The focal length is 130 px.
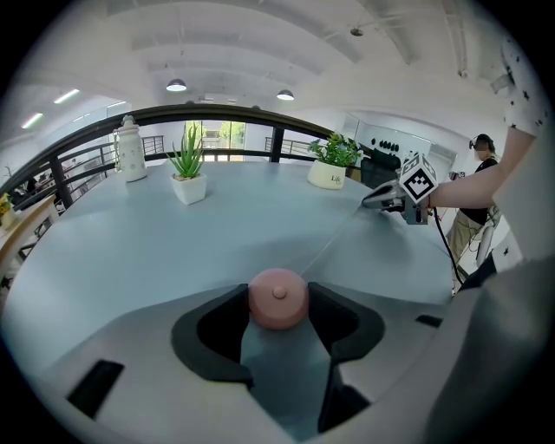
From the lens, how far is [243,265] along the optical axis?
0.131 m

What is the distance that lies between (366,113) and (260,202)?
482.7cm

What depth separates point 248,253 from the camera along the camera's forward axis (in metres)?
0.145

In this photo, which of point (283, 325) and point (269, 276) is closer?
point (283, 325)

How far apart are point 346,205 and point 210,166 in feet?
1.552

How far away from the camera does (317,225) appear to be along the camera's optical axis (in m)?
0.217

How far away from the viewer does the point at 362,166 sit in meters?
1.151

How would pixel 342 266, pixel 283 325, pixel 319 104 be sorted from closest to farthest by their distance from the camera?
1. pixel 283 325
2. pixel 342 266
3. pixel 319 104

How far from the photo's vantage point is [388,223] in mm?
279

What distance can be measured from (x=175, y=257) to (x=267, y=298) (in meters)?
0.110

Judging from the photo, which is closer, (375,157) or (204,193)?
(204,193)

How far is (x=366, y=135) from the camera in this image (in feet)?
12.838

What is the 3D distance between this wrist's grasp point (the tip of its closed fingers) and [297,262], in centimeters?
3.9

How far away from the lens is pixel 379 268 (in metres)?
0.152

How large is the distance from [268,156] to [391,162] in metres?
1.270

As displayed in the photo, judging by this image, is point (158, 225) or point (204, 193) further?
point (204, 193)

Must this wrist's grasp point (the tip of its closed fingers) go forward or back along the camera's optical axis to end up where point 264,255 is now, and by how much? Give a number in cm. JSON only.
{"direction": "forward", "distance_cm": 3.8}

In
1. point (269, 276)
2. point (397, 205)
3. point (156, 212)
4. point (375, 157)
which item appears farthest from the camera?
point (375, 157)

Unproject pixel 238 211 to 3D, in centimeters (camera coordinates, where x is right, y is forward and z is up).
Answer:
(-6.8, 21.5, 1.9)

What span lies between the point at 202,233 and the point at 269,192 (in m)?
0.187

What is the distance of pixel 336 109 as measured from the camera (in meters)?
3.206

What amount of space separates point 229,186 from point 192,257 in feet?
0.694

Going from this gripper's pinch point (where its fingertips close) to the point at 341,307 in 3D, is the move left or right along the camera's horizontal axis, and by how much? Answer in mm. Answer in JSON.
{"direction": "right", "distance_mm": 25}

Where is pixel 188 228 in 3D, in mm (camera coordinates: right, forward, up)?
(-124, 160, -9)

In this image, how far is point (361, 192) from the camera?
0.461 m

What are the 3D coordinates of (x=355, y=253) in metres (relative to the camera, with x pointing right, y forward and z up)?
(0.111, 0.171, -0.045)

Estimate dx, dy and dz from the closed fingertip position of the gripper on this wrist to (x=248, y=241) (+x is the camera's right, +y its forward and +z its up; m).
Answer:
(-0.046, 0.051, 0.029)
